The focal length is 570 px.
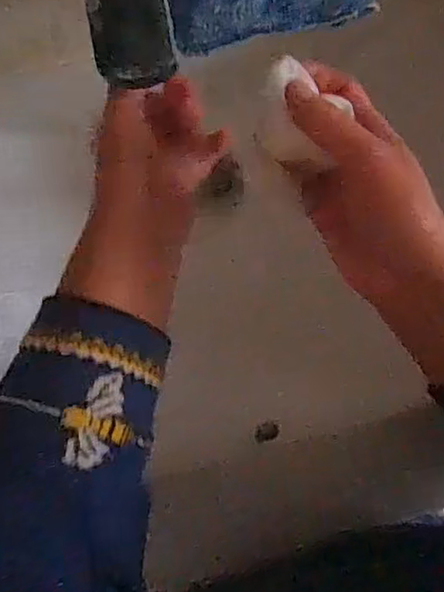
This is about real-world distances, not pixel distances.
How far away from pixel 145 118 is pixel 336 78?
11.6cm

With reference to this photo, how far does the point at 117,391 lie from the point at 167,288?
67mm

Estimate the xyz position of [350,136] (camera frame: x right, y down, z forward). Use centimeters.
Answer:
(6.4, -7.9, 27.0)

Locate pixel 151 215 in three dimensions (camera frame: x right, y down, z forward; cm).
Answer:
(-4.1, -4.9, 33.9)

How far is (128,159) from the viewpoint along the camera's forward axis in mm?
331

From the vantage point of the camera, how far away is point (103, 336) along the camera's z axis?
310 millimetres

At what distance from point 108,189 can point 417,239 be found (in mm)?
174

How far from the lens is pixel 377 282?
0.977 ft

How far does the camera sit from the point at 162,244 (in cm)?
34.4

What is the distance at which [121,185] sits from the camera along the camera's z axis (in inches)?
13.06

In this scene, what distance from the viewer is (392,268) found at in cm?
28.9

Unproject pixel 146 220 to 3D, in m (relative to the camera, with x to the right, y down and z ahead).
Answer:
(-0.043, -0.046, 0.337)

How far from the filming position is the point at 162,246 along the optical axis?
0.34 meters

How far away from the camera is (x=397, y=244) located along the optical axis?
282mm

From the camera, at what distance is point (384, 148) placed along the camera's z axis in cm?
26.9

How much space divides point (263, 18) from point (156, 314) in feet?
0.74
